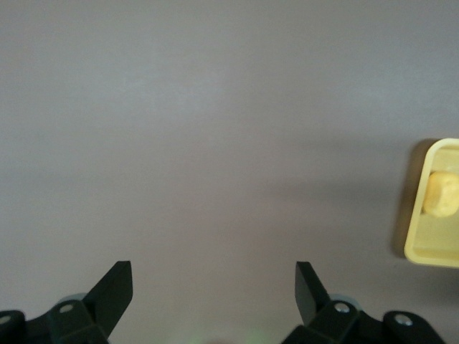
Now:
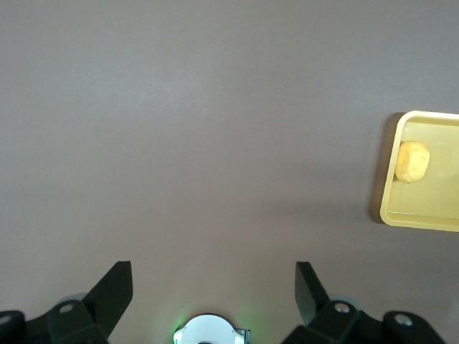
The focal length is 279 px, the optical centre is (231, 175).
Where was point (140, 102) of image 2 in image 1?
[139, 128]
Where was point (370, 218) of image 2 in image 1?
[393, 253]
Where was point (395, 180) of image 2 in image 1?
[423, 213]
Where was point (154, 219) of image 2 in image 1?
[157, 251]
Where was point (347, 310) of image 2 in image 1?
on the gripper
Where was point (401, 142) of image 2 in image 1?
[432, 172]
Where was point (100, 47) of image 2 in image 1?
[94, 69]
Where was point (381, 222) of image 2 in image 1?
[406, 258]
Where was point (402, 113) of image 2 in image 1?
[435, 140]
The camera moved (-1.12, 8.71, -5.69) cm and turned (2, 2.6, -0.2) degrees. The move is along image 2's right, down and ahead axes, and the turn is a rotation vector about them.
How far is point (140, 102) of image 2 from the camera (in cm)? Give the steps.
Match in image 1: (139, 128)
Lens distortion: small
Without the rotation = (139, 128) rotated by (-2, -2.6, 0.2) degrees = (125, 137)
Shift in y = 137 - 102 = 35 px
Pixels from centre = 137 - 175 = -38 px
Depth = (focal length · move down - pixels from centre · move ahead) / shift = (279 · 8.71 - (-38) · (-5.69)) / 35 = (2430.09 - 216.22) / 35 = 2213.87 / 35 = 63.3 cm
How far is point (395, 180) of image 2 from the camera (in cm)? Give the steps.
Match in image 1: (423, 213)
Lens distortion: small
Without the rotation = (423, 213) rotated by (-2, -2.6, 0.2) degrees = (406, 222)
Shift in y = 222 - 180 = 42 px
Pixels from centre = 222 - 175 = 47 px
Depth = (focal length · move down - pixels from centre · move ahead) / shift = (279 · 8.71 - 47 · (-5.69)) / 42 = (2430.09 - (-267.43)) / 42 = 2697.52 / 42 = 64.2 cm
